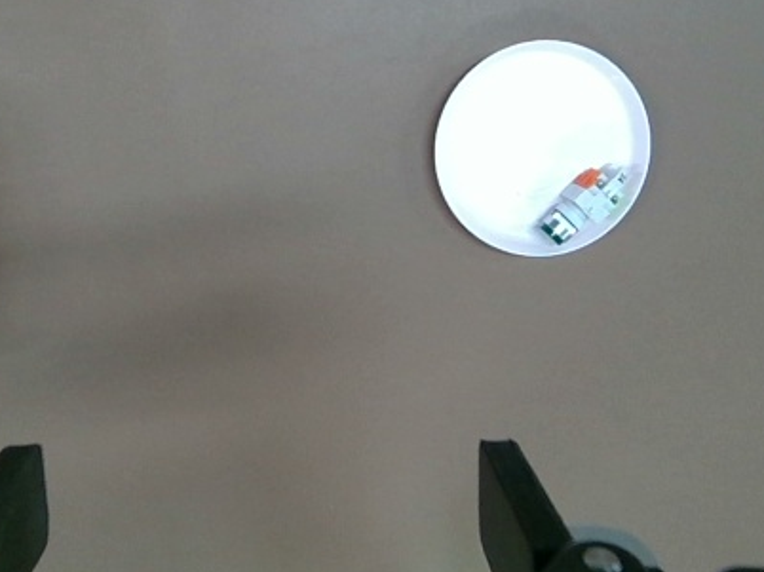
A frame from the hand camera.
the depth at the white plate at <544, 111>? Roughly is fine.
approx. 63 cm
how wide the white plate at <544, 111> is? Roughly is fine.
approx. 18 cm
